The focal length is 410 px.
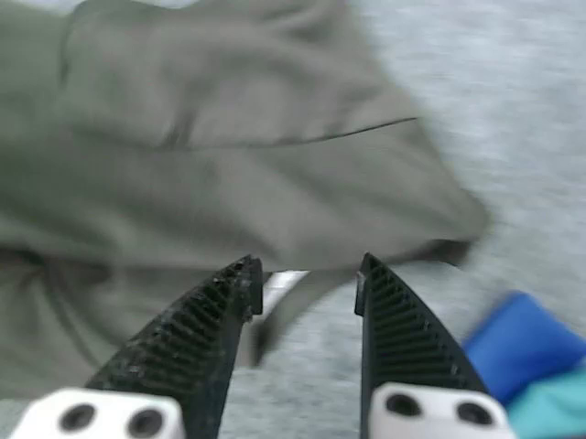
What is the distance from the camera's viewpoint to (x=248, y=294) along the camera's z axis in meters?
0.123

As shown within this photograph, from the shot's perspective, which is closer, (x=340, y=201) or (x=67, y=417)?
(x=67, y=417)

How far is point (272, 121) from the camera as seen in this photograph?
7.03 inches

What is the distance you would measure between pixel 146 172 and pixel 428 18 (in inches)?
5.35

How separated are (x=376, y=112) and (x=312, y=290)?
87 millimetres

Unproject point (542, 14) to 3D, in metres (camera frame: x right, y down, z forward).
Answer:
(0.107, -0.084, 0.175)

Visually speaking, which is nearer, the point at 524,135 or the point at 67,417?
the point at 67,417

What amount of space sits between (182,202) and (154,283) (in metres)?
0.043

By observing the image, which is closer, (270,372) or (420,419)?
(420,419)

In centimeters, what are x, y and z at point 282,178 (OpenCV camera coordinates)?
(-0.2, -1.5, 18.5)

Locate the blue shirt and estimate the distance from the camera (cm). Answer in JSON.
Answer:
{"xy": [523, 339], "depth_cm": 19.6}

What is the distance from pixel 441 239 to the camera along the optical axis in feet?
0.646

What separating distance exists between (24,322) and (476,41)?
9.39 inches

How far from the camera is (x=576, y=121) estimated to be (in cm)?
18.7

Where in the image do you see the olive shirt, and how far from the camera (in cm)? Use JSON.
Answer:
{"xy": [229, 165], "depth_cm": 18.2}

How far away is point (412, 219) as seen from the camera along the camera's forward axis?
194 millimetres

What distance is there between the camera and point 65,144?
0.179 metres

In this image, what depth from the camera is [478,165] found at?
0.190 meters

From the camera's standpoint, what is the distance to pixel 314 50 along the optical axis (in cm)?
17.3
